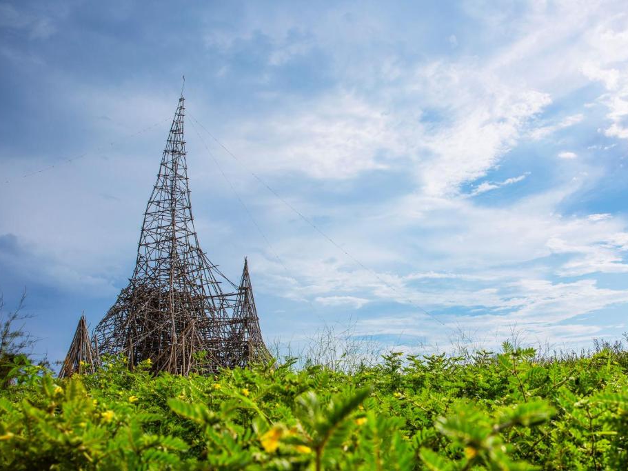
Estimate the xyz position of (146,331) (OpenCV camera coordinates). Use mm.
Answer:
(-6193, 3556, 16549)

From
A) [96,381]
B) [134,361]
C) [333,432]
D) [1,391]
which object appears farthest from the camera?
[134,361]

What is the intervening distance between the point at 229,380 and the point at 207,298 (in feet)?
47.4

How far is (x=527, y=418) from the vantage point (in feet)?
3.23

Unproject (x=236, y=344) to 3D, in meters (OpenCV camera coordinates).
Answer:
(-2.86, 4.01, 16.35)

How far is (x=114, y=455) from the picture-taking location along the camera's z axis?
130cm

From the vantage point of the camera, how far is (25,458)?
1.41m

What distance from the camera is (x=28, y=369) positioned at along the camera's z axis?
10.8 ft

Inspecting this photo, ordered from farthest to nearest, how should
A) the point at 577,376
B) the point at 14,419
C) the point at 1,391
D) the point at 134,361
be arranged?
the point at 134,361, the point at 1,391, the point at 577,376, the point at 14,419

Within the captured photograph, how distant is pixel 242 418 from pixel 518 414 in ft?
4.55

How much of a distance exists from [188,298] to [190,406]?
16.4 meters

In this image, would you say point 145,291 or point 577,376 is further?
point 145,291

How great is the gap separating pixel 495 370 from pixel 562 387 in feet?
5.89

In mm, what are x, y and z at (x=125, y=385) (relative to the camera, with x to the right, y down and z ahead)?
(-2418, 1920, 5735)

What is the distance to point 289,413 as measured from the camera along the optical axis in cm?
173

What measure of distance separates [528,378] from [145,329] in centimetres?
1612

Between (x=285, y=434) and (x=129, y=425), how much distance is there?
0.64m

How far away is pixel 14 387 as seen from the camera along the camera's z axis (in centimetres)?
391

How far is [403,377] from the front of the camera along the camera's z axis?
3632mm

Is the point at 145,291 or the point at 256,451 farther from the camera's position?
the point at 145,291

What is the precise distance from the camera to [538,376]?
2.59 m

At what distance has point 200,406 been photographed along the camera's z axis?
124 centimetres
